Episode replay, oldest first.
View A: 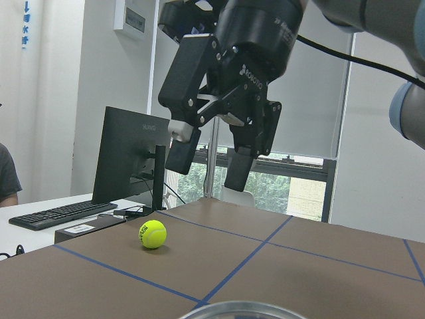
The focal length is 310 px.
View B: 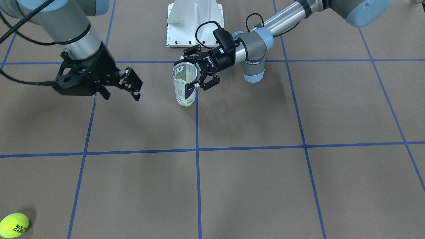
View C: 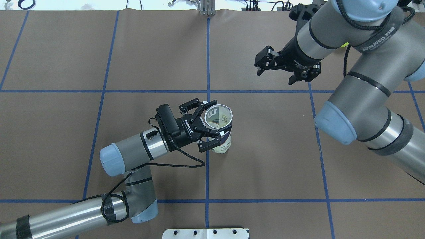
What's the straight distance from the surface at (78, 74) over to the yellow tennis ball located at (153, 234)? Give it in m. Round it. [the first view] 1.9
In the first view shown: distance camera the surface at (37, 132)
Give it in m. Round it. 2.4
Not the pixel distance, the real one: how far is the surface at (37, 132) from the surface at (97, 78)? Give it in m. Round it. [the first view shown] 0.6
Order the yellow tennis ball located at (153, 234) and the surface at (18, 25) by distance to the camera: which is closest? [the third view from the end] yellow tennis ball located at (153, 234)
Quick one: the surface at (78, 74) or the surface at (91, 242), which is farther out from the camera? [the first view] surface at (78, 74)
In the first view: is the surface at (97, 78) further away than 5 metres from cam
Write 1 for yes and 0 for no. 0
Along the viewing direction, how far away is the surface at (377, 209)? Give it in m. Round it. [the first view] 2.2
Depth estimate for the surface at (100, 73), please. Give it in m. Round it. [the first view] 2.4
